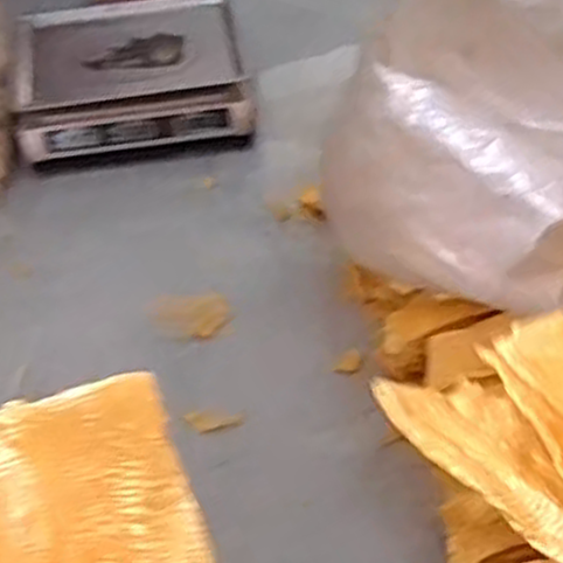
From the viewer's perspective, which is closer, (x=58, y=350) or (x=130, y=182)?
(x=58, y=350)

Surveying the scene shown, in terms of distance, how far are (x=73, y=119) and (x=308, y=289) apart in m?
0.428

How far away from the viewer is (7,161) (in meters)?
1.248

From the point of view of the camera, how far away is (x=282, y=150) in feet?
4.267

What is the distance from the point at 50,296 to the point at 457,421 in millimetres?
707

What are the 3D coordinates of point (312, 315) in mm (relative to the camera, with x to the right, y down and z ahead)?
(37, 42, 1077)

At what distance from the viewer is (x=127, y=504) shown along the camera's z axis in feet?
1.444

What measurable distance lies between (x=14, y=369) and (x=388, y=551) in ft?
1.622

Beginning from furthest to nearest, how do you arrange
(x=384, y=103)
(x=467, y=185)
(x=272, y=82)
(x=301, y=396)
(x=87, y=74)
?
(x=272, y=82), (x=87, y=74), (x=301, y=396), (x=384, y=103), (x=467, y=185)

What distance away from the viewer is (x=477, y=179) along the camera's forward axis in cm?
72.2

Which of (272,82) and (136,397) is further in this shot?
(272,82)

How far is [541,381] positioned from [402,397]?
0.101 m

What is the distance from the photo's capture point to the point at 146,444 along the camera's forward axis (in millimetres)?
457

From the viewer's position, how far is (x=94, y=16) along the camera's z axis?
137.8cm

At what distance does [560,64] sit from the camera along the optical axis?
83.8cm

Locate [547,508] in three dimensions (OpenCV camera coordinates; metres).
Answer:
(0.135, 0.115, 0.452)

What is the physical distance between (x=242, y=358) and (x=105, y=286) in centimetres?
20.3

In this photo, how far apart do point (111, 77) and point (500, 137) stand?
0.719 metres

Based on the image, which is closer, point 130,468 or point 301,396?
point 130,468

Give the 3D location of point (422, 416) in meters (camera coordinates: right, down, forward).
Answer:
(0.085, 0.082, 0.546)

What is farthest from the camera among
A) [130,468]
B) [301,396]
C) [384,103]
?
[301,396]

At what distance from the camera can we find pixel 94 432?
463 millimetres

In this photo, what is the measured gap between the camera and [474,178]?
0.726m
